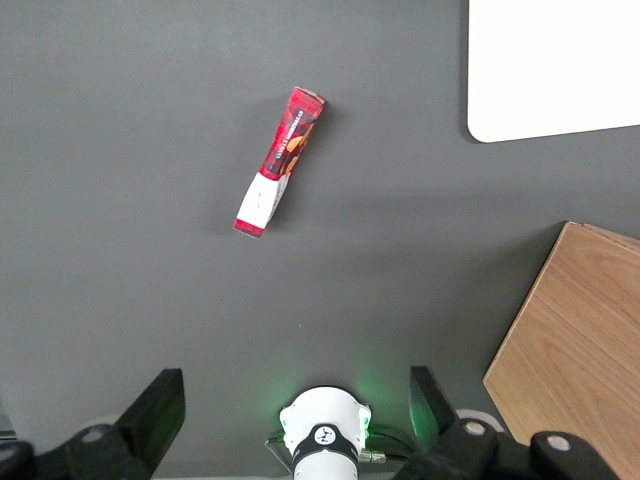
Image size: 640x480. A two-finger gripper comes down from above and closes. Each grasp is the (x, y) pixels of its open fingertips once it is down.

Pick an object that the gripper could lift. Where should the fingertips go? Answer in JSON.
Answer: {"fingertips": [[259, 154], [294, 171]]}

